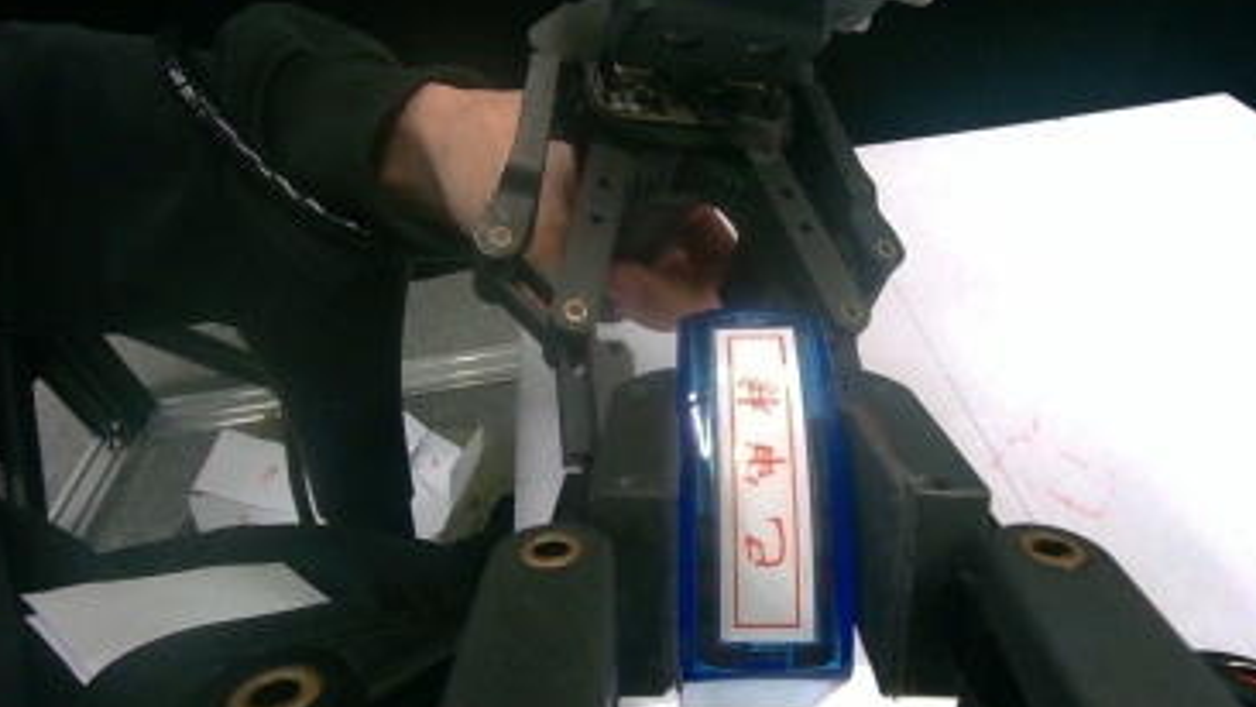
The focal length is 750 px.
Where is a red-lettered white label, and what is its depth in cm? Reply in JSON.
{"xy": [766, 571], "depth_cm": 8.6}
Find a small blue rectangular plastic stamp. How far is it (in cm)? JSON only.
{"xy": [763, 458], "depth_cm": 9.0}
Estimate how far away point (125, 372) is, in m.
1.380
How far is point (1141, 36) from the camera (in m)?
0.718
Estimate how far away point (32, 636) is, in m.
0.248
